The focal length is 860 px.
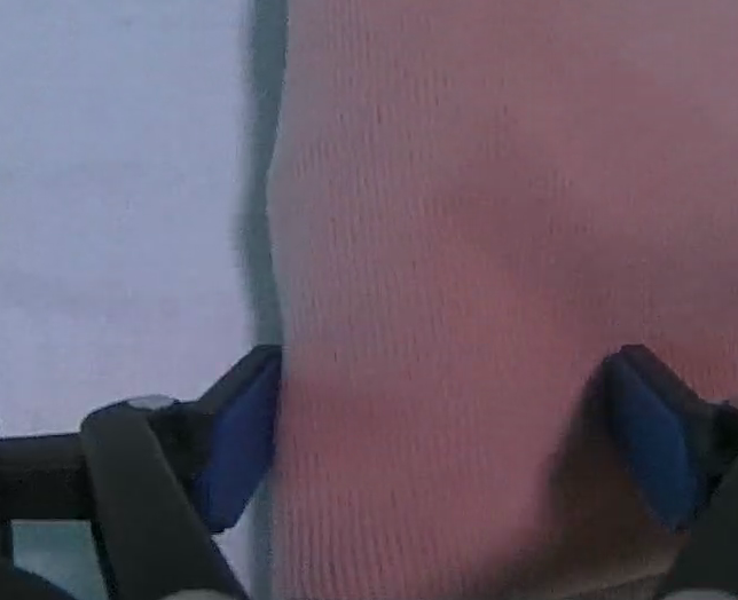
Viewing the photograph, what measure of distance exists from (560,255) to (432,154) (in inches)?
1.17

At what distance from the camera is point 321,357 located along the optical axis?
13.4cm

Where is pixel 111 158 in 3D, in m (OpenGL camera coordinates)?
(-0.052, 0.027, -0.165)

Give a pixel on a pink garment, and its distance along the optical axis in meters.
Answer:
(645, 102), 0.169 meters

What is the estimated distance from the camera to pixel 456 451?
127 mm

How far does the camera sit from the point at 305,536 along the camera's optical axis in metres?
0.123

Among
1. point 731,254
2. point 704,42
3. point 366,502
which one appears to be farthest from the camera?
point 704,42

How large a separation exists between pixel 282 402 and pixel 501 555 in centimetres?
4.1

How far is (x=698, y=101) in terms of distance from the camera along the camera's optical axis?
0.172m

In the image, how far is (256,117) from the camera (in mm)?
173

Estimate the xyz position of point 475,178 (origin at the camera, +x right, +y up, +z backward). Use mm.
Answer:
(19, 22, -152)

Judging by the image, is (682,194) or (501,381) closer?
(501,381)

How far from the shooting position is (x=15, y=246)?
150 millimetres

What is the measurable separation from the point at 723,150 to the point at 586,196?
3.7 cm

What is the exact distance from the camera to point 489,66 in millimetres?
164

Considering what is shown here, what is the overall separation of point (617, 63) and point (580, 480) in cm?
9.2

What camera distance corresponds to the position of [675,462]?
0.349 feet

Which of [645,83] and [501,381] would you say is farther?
[645,83]
